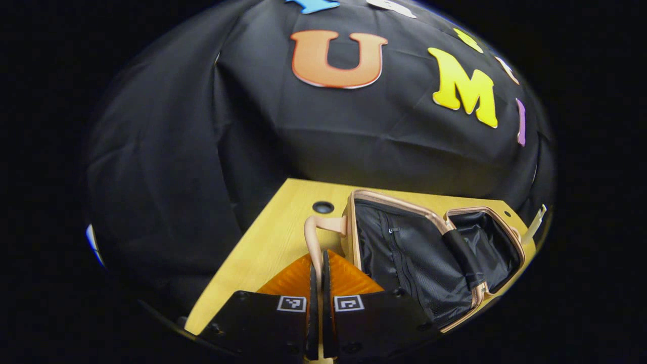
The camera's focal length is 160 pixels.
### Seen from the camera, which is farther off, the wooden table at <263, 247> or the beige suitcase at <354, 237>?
The wooden table

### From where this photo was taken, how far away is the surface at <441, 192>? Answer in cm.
~44.5 cm

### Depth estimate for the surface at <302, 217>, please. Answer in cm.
~30.9 cm

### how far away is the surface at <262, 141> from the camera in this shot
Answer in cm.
~43.4 cm

